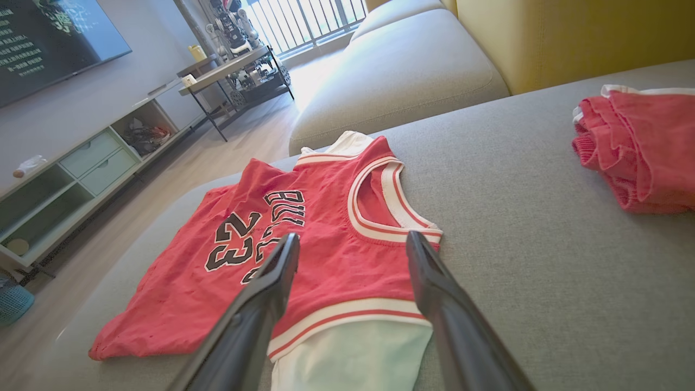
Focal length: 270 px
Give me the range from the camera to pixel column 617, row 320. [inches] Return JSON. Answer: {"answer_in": 6.6}
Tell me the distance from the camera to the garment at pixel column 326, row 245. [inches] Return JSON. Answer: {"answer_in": 11.6}
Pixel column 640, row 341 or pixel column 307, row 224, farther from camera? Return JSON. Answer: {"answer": "pixel column 307, row 224"}
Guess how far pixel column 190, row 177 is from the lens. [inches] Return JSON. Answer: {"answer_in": 74.7}
